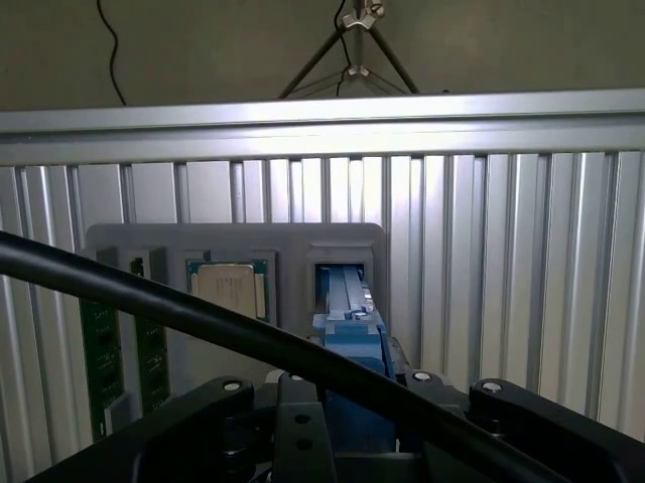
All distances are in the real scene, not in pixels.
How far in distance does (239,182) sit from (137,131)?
7.9 cm

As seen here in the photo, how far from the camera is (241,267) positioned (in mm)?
256

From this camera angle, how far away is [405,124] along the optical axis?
0.843ft

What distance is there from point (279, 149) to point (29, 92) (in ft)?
4.181

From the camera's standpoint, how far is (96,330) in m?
0.265

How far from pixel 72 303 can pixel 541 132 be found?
347 millimetres

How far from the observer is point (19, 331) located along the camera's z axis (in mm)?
297

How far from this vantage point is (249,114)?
0.860 ft

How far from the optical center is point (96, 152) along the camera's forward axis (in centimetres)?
27.4

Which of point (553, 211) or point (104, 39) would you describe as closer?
point (553, 211)

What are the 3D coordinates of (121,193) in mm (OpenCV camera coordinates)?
(-141, -37, 276)

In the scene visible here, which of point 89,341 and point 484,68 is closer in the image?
point 89,341

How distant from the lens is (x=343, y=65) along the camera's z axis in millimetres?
1003

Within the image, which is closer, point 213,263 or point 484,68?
point 213,263

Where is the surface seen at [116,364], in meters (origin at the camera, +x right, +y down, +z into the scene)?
(-0.147, 0.085, 0.281)

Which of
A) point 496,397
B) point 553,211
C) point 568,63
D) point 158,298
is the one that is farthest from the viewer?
point 568,63

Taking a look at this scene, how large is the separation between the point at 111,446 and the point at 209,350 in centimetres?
21.0

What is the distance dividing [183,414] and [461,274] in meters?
0.215

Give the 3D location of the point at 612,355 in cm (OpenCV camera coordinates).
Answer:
(19.5, 7.4, 26.4)

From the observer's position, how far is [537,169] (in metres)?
0.255

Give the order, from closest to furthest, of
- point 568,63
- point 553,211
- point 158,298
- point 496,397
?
point 158,298
point 496,397
point 553,211
point 568,63

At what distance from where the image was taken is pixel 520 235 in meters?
0.259

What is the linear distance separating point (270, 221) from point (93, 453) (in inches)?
7.99
